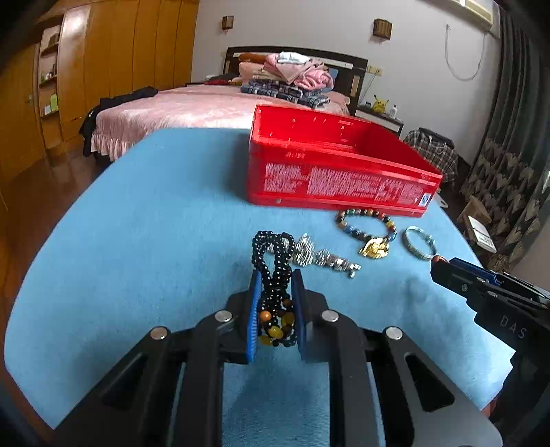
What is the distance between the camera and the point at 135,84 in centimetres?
199.1

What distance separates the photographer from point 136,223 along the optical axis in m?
0.175

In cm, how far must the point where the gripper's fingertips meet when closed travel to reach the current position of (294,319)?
3.9

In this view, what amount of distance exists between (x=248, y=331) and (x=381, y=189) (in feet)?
0.669

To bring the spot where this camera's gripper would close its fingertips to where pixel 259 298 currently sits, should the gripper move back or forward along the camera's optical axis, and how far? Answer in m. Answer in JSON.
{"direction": "back", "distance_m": 0.033}

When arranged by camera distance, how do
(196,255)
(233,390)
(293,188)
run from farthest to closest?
(293,188) → (196,255) → (233,390)

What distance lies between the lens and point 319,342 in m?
0.068

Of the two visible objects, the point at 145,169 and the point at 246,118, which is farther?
the point at 246,118

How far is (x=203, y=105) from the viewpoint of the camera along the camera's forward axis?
0.830 m

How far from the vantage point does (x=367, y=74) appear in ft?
5.527

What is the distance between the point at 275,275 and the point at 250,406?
80 millimetres

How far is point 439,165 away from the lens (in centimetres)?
157.3

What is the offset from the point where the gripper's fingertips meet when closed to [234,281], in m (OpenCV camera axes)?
(-0.030, 0.005, 0.016)

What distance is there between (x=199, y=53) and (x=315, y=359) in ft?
12.820

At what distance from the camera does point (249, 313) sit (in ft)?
0.256

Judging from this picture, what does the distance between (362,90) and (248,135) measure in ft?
7.109

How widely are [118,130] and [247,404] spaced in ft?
4.252

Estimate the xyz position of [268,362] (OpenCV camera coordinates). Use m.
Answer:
(-0.005, 0.080, 0.105)

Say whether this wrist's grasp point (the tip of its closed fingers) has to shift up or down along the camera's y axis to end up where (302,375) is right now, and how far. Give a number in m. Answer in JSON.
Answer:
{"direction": "down", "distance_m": 0.053}

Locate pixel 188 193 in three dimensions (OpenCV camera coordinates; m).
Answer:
(-0.098, -0.036, 0.220)

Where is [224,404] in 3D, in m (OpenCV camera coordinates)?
(-0.028, 0.097, 0.082)

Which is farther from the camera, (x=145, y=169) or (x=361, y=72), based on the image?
(x=361, y=72)

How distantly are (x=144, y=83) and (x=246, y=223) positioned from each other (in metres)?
3.392

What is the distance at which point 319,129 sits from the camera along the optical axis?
1.228ft

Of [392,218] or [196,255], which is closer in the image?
[196,255]

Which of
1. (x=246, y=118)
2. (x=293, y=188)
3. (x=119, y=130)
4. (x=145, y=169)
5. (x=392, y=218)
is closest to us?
(x=293, y=188)

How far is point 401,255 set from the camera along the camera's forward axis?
0.608ft
